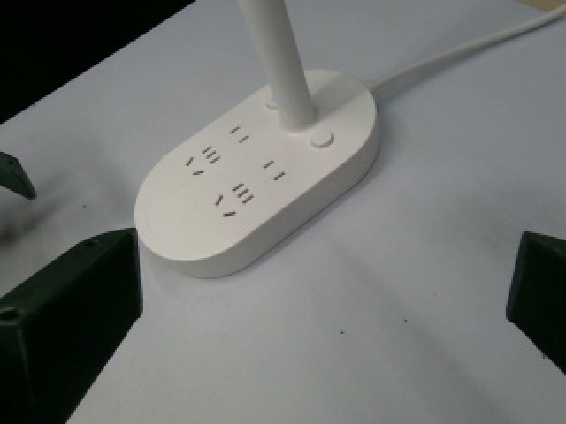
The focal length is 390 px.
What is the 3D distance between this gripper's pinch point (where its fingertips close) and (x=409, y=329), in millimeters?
120

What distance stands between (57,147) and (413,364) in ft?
1.19

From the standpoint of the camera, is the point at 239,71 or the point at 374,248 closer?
the point at 374,248

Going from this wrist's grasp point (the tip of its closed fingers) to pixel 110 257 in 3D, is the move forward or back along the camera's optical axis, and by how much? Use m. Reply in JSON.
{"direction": "back", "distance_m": 0.033}

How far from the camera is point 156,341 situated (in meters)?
0.24

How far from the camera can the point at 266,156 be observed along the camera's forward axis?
0.25 meters

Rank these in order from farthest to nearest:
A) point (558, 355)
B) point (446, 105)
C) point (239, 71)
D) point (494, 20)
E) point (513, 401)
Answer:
point (239, 71), point (494, 20), point (446, 105), point (513, 401), point (558, 355)

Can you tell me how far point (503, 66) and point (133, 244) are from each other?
0.29m

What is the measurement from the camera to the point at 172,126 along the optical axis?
13.39 inches

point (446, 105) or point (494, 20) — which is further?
point (494, 20)

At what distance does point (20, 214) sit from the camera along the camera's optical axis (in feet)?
1.10

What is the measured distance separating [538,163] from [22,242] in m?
0.38

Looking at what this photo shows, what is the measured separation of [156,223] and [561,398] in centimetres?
23.2

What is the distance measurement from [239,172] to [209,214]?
3.4 centimetres

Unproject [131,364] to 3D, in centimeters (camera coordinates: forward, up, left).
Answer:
(23.4, -9.3, 9.2)

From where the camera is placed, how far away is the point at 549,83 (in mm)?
257

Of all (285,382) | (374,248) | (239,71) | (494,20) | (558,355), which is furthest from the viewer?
(239,71)

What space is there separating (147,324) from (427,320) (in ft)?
0.55

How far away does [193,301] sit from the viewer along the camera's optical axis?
0.24 meters

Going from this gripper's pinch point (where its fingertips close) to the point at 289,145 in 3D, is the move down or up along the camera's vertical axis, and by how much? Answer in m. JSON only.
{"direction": "up", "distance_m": 0.049}

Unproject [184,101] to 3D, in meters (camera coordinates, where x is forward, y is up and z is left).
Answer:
(0.354, 0.102, 0.090)

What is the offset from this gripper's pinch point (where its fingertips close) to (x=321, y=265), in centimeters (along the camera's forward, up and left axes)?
(12.1, -2.6, -1.4)

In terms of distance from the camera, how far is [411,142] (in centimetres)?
26.4

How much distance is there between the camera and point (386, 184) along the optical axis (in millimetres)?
252

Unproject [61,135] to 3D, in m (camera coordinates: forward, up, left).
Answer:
(0.379, 0.076, 0.220)

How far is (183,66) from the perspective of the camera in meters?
0.38

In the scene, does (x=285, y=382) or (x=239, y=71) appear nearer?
(x=285, y=382)
